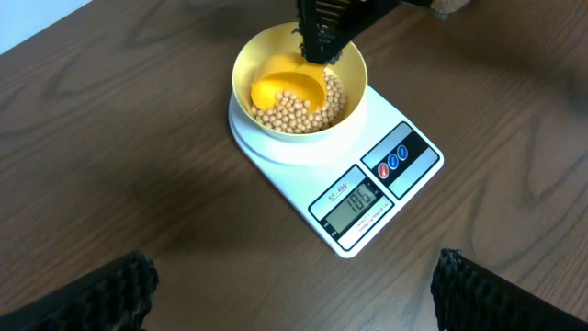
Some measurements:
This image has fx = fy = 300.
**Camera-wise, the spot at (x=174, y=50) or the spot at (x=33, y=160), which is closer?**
The spot at (x=33, y=160).

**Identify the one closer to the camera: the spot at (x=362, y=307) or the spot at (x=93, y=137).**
The spot at (x=362, y=307).

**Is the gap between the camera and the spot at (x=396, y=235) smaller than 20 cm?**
No.

